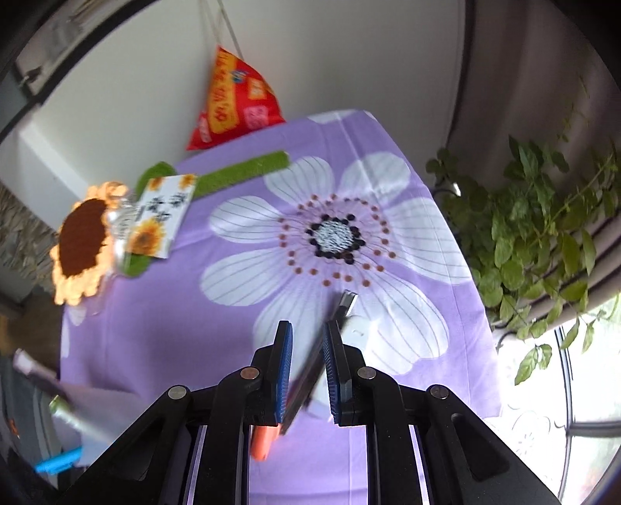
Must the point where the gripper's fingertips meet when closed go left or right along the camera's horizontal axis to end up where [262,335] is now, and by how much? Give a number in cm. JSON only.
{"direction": "left", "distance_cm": 3.8}

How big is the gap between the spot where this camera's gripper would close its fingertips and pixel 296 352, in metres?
0.06

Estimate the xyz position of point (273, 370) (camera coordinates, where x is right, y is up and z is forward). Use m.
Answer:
(-0.013, -0.038, 0.081)

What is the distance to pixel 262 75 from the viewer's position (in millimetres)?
373

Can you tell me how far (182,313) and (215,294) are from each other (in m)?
0.04

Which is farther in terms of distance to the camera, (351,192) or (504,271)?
(504,271)

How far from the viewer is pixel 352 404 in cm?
7.0

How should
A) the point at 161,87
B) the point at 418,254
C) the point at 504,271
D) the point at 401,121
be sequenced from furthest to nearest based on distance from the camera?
1. the point at 401,121
2. the point at 161,87
3. the point at 504,271
4. the point at 418,254

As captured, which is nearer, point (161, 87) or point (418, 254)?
point (418, 254)

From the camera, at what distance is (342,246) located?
0.680 feet

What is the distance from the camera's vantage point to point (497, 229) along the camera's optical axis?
279 millimetres

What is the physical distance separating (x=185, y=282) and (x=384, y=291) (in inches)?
7.45

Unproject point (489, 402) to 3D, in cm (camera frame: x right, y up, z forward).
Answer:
(14.3, -10.8, 12.4)

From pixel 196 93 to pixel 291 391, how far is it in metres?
0.55

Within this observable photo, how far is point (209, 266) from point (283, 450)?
18.0 cm

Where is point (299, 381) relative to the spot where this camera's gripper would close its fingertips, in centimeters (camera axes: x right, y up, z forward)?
(-0.8, -5.0, 3.6)

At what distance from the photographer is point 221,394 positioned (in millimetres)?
64

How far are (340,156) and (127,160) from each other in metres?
0.55

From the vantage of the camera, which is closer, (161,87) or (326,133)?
(326,133)

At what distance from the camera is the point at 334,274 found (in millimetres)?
197

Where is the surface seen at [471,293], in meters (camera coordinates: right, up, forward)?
(0.136, -0.023, 0.166)

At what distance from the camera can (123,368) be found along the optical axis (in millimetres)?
191

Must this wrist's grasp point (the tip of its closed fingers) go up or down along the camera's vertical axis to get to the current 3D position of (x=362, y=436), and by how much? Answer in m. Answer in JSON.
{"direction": "down", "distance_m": 0.088}

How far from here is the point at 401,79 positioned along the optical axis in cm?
41.4

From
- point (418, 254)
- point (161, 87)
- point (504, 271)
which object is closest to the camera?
point (418, 254)

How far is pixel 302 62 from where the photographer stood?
361 mm

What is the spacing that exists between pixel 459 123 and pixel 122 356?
94.2 cm
